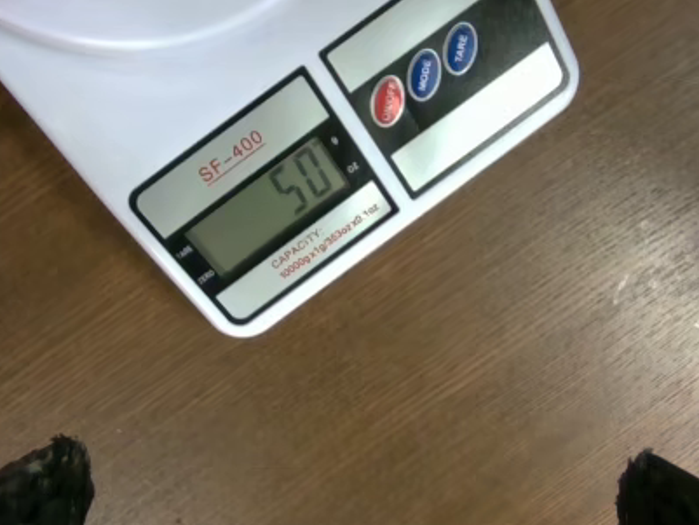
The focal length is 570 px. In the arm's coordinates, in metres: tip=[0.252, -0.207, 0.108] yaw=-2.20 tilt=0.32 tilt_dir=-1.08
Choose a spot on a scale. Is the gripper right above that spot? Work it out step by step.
Scale: pixel (272, 103)
Going straight down, the gripper lands at: (318, 316)
Gap right in the picture ≈ -0.016 m
Gap up in the picture ≈ 0.073 m
Picture right, in the arm's axes = (cos(yaw), sin(yaw)) = (cos(-2.20), sin(-2.20)) = (-0.589, -0.808)
Picture up, in the arm's axes = (-sin(yaw), cos(yaw)) = (0.808, -0.589)
Move = gap right · picture right + gap up · picture up = -0.016 · (-0.589, -0.808) + 0.073 · (0.808, -0.589) = (0.068, -0.030) m
Goal = tip + move = (0.252, -0.207) + (0.068, -0.030) = (0.320, -0.237) m
Length of the move = √(0.068² + (-0.030)²) = 0.074 m
Lined up (within 0.02 m)? 0.074 ≥ 0.02, so no
